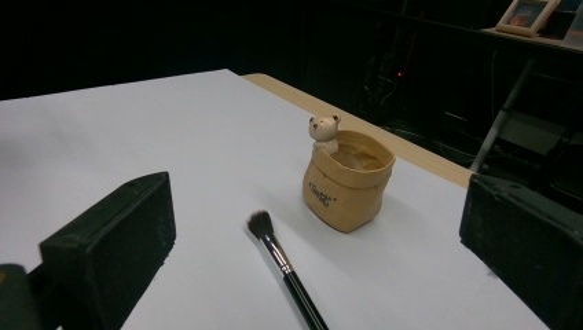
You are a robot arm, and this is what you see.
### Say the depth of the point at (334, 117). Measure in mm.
277 millimetres

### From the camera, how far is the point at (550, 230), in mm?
61 millimetres

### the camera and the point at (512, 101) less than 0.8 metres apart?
no

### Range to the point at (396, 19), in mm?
1098 millimetres

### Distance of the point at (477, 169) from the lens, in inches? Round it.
61 inches

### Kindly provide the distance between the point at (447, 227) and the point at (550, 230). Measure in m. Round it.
0.28 metres

